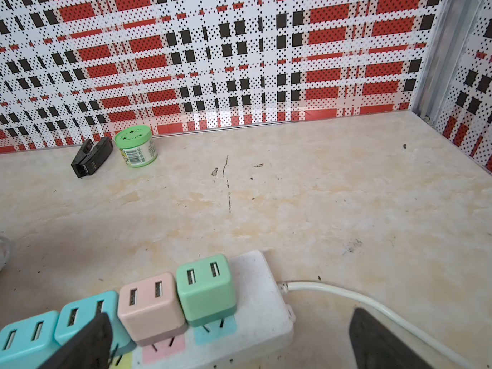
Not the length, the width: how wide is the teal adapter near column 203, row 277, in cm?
3.9 cm

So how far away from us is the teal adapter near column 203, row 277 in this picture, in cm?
17.7 cm

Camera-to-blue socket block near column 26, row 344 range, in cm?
16.0 cm

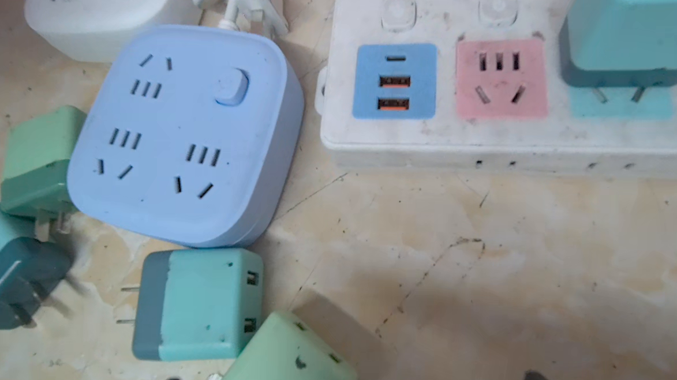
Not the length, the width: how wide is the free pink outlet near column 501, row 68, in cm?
3.4 cm

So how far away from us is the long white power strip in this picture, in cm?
15.0 cm

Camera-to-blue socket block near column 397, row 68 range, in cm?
16.5 cm

